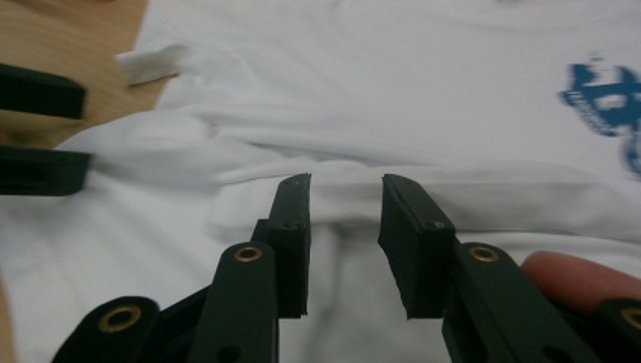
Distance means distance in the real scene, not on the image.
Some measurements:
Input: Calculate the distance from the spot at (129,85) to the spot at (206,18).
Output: 0.078m
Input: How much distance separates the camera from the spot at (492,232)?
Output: 0.111m
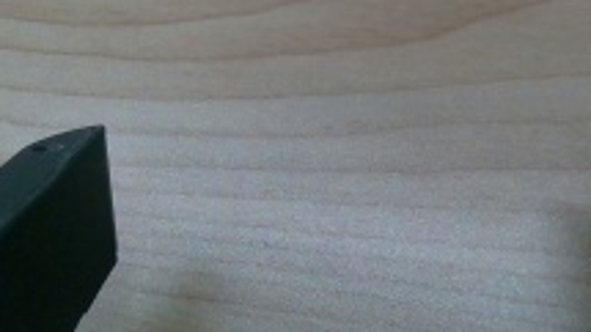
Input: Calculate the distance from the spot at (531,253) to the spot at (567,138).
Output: 0.025m
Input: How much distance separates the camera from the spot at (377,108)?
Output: 0.124m
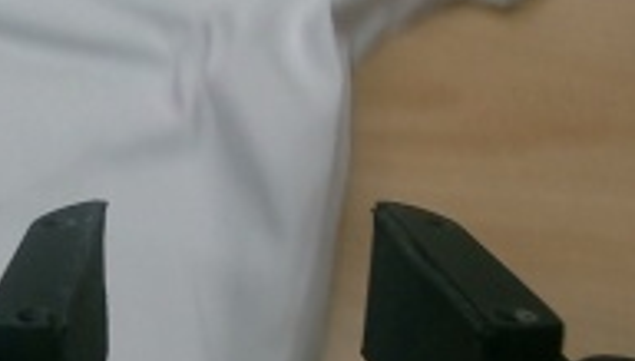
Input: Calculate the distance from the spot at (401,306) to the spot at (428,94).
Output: 0.148m
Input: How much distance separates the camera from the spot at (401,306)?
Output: 0.093m
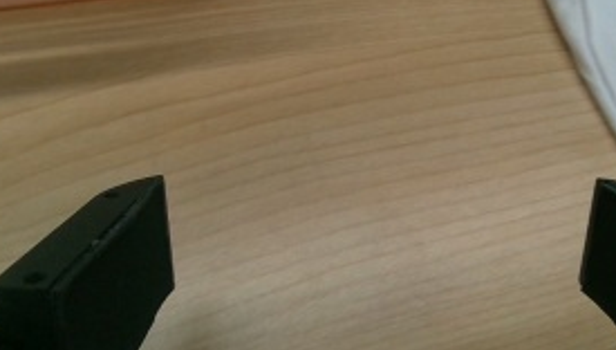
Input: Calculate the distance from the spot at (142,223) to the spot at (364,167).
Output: 0.080m
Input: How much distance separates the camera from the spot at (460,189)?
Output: 0.145m
